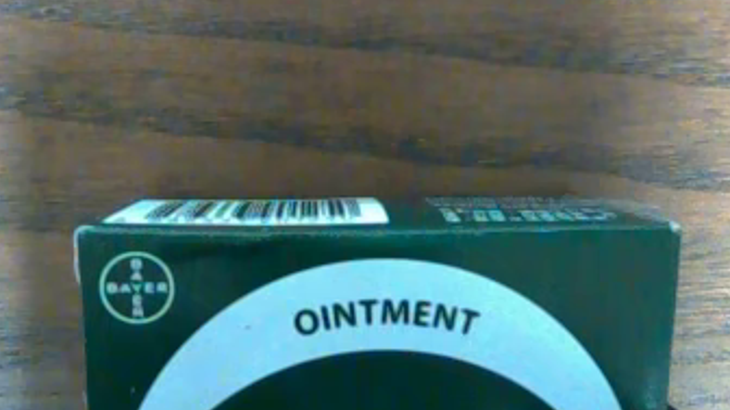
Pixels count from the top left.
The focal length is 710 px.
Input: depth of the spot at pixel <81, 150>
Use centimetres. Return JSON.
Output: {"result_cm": 9.5}
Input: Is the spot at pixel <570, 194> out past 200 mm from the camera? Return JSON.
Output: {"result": false}
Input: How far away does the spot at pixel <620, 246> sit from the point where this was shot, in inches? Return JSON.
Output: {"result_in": 2.9}
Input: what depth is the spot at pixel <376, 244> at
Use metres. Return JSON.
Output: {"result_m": 0.070}
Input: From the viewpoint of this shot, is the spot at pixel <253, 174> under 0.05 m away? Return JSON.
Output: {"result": false}
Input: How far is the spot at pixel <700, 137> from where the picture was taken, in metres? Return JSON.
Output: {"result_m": 0.100}
